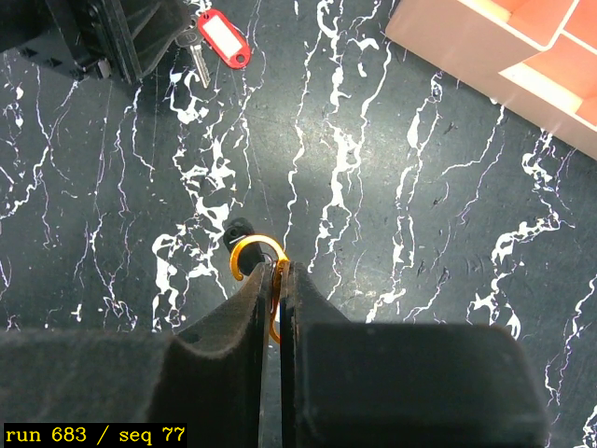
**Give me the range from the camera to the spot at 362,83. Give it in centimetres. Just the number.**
29.0

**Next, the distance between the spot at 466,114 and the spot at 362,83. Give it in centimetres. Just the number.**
8.8

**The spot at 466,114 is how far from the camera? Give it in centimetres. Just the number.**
29.5

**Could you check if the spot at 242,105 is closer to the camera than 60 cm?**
Yes.

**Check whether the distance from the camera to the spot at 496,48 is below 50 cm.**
Yes.

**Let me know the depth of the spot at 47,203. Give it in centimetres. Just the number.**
30.1

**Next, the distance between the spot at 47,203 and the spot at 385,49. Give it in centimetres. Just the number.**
30.2

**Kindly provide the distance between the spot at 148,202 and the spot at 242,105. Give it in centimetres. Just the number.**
11.1

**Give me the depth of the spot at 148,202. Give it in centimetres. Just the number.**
30.2

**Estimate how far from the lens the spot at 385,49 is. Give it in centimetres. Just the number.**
28.6

